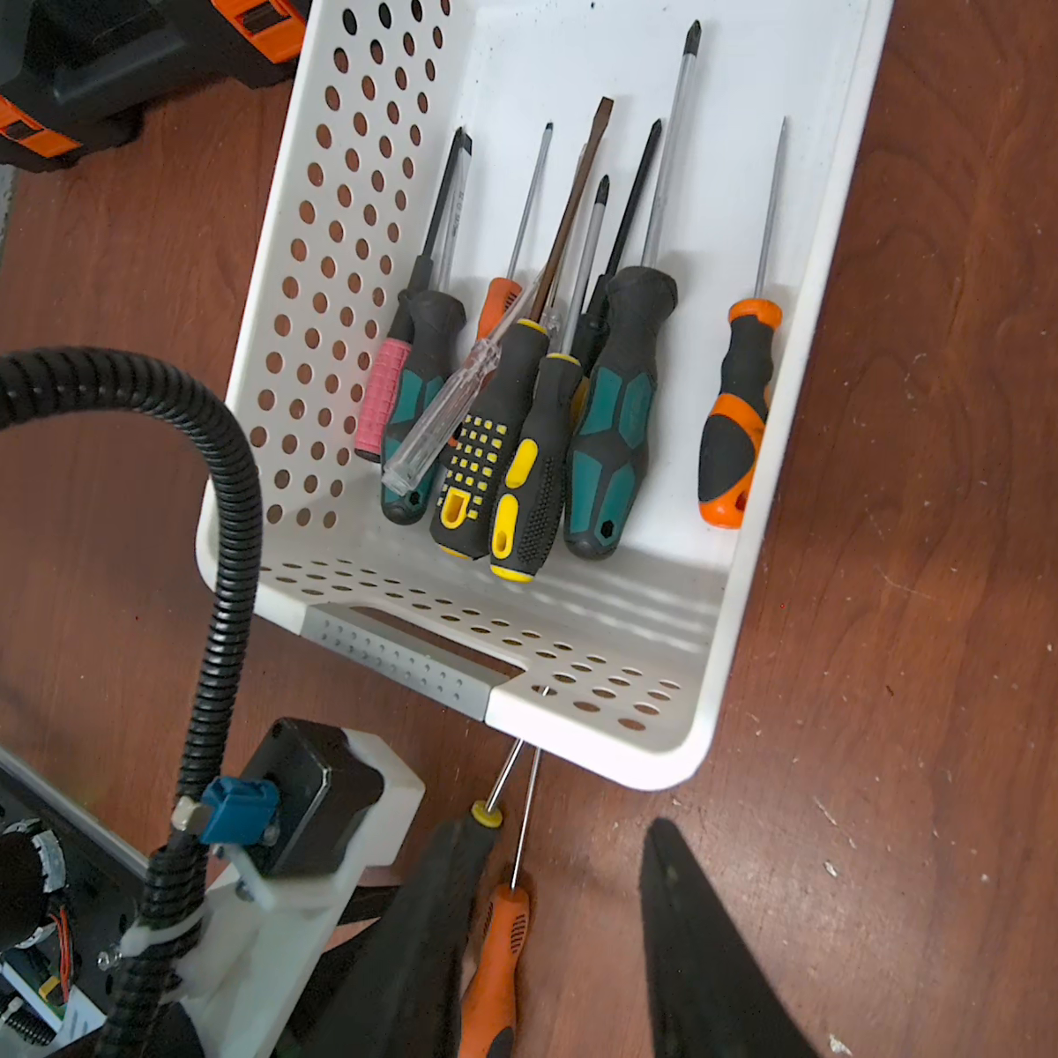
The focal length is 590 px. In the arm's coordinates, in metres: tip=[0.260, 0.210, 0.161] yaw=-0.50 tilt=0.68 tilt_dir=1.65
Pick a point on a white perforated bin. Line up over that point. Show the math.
White perforated bin: pixel (619, 633)
Where the gripper would land: (662, 734)
Error right in the image ≈ -0.036 m
Error up in the image ≈ 0.018 m
Image right, in the arm's axes = (cos(yaw), sin(yaw)) = (cos(-0.50), sin(-0.50)) = (0.878, -0.479)
Image up, in the arm's axes = (-sin(yaw), cos(yaw)) = (0.479, 0.878)
Move = error right * image right + error up * image up = -0.036 * (0.878, -0.479) + 0.018 * (0.479, 0.878) = (-0.023, 0.033) m
Target = tip + move = (0.260, 0.210) + (-0.023, 0.033) = (0.237, 0.243) m
Distance to move = sqrt((-0.023)^2 + 0.033^2) = 0.040 m
Lined up before the move (within 0.02 m)? 0.040 >= 0.02, so no
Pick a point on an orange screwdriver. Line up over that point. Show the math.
Orange screwdriver: pixel (490, 1001)
Where the gripper would land: (662, 734)
Error right in the image ≈ -0.087 m
Error up in the image ≈ -0.122 m
Image right, in the arm's axes = (cos(yaw), sin(yaw)) = (cos(-0.50), sin(-0.50)) = (0.878, -0.479)
Image up, in the arm's axes = (-sin(yaw), cos(yaw)) = (0.479, 0.878)
Move = error right * image right + error up * image up = -0.087 * (0.878, -0.479) + (-0.122) * (0.479, 0.878) = (-0.135, -0.065) m
Target = tip + move = (0.260, 0.210) + (-0.135, -0.065) = (0.125, 0.145) m
Distance to move = sqrt((-0.135)^2 + (-0.065)^2) = 0.150 m
Lined up before the move (within 0.02 m)? 0.150 >= 0.02, so no
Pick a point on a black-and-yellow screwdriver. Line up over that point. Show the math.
Black-and-yellow screwdriver: pixel (484, 443)
Where the gripper would land: (662, 734)
Error right in the image ≈ -0.079 m
Error up in the image ≈ 0.091 m
Image right, in the arm's axes = (cos(yaw), sin(yaw)) = (cos(-0.50), sin(-0.50)) = (0.878, -0.479)
Image up, in the arm's axes = (-sin(yaw), cos(yaw)) = (0.479, 0.878)
Move = error right * image right + error up * image up = -0.079 * (0.878, -0.479) + 0.091 * (0.479, 0.878) = (-0.026, 0.118) m
Target = tip + move = (0.260, 0.210) + (-0.026, 0.118) = (0.234, 0.328) m
Distance to move = sqrt((-0.026)^2 + 0.118^2) = 0.121 m
Lined up before the move (within 0.02 m)? 0.121 >= 0.02, so no
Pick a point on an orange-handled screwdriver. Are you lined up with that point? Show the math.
Orange-handled screwdriver: pixel (502, 292)
Where the gripper would land: (662, 734)
Error right in the image ≈ -0.084 m
Error up in the image ≈ 0.160 m
Image right, in the arm's axes = (cos(yaw), sin(yaw)) = (cos(-0.50), sin(-0.50)) = (0.878, -0.479)
Image up, in the arm's axes = (-sin(yaw), cos(yaw)) = (0.479, 0.878)
Move = error right * image right + error up * image up = -0.084 * (0.878, -0.479) + 0.160 * (0.479, 0.878) = (0.003, 0.181) m
Target = tip + move = (0.260, 0.210) + (0.003, 0.181) = (0.263, 0.391) m
Distance to move = sqrt(0.003^2 + 0.181^2) = 0.181 m
Lined up (within 0.02 m)? 0.181 >= 0.02, so no
